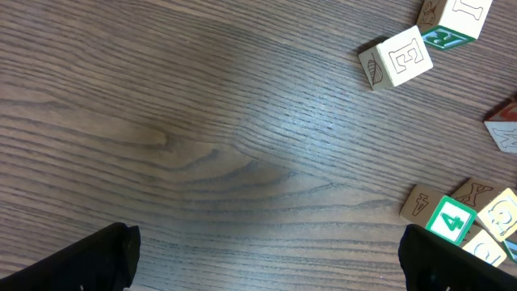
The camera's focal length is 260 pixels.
Input: How far is the white acorn cube at pixel (x=396, y=61) displaced vertically from the end effector's aim, in the end effector frame?
Output: Up 0.047 metres.
Input: How far must the arm move sideways so the gripper is aligned with the white acorn cube at pixel (x=396, y=61)?
Output: Right 0.091 metres.
Input: How far past the fingertips, in the pointing direction, is the white acorn cube at pixel (x=396, y=61)?
Output: Around 0.109 metres.
